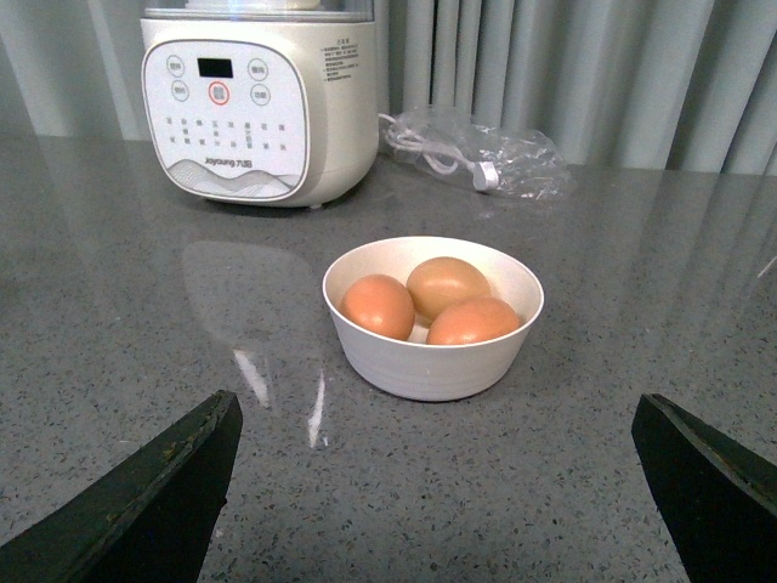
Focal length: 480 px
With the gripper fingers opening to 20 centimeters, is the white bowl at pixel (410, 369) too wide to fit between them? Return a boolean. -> false
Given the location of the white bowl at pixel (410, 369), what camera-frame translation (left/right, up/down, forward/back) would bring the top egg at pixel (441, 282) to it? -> left 2.0 centimeters / down 4.3 centimeters / back 5.1 centimeters
